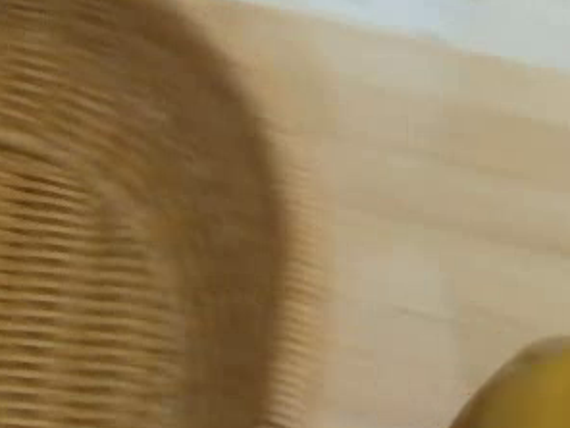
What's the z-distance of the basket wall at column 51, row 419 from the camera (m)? approx. 0.365 meters
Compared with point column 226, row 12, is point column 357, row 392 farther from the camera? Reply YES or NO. NO
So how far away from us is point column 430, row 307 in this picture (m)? approx. 0.376 meters
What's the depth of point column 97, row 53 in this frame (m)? approx. 0.374 meters
